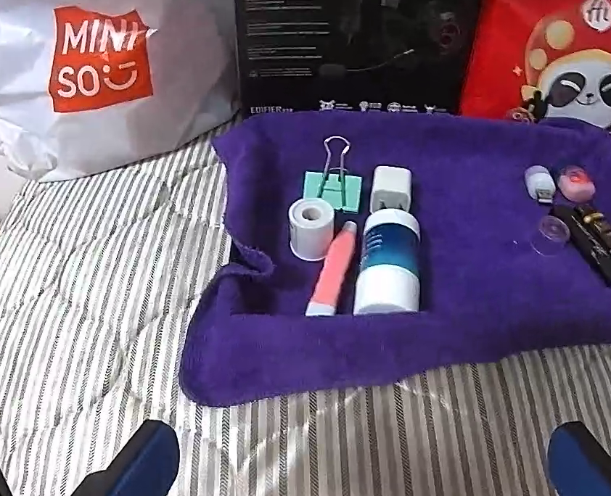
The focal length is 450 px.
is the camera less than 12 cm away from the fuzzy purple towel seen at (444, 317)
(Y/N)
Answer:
N
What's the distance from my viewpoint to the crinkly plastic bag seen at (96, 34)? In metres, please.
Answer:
0.272
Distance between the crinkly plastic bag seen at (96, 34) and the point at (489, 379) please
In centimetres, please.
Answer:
35.1
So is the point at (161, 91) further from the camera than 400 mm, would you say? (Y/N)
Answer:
N
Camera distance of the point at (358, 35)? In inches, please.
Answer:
13.9
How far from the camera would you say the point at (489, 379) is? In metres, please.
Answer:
0.232
